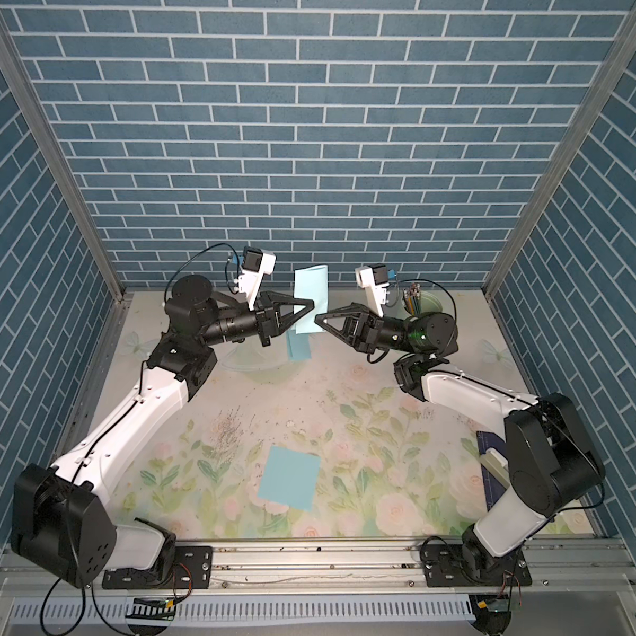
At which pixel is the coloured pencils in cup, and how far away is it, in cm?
(411, 296), 98.1 cm
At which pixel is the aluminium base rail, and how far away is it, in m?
(612, 566), 0.770 m
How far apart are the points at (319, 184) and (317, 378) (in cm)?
49.9
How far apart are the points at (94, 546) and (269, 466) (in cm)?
49.4
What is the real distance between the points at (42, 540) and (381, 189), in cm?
96.0
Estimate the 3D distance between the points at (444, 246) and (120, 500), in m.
1.065
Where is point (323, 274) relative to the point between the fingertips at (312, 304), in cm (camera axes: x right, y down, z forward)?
1.7, -4.8, -1.1
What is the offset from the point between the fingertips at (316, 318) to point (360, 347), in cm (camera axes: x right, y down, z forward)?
7.2, 5.0, -2.0
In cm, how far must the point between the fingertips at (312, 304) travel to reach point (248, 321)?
11.4
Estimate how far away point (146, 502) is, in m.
0.831
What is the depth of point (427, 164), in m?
0.949
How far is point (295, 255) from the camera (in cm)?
116.0
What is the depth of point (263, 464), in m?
0.885
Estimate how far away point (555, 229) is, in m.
0.980
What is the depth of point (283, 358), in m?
1.067
